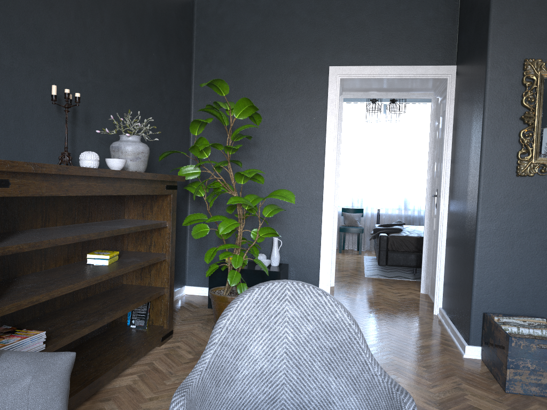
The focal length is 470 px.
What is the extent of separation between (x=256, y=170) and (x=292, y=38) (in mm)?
1645

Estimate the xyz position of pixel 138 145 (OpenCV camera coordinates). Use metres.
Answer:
(-0.83, -0.42, 2.93)

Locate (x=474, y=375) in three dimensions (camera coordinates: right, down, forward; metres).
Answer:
(1.25, 1.01, 2.94)

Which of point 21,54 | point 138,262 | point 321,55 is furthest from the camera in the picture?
point 321,55

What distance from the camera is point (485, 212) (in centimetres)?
322

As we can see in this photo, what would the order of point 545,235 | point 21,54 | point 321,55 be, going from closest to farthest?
point 21,54 < point 545,235 < point 321,55

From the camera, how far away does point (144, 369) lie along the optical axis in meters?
2.82

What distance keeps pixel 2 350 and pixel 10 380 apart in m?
0.18

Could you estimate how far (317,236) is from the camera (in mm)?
4576

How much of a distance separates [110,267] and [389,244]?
169 inches

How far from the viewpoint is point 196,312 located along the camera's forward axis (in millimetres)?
4145

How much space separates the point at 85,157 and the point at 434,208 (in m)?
3.81

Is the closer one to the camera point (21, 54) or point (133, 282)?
point (21, 54)

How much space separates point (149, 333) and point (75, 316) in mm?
733

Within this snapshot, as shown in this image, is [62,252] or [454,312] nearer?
[62,252]

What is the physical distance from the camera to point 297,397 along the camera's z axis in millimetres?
1485

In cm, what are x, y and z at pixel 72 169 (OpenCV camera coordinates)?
(-88, -19, 207)

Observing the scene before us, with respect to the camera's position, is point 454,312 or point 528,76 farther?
point 454,312

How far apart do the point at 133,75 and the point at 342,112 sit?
2614 mm

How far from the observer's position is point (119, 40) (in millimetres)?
3318

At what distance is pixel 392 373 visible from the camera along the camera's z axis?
291cm

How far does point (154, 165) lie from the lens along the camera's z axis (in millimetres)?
3966

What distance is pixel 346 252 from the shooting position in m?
8.64
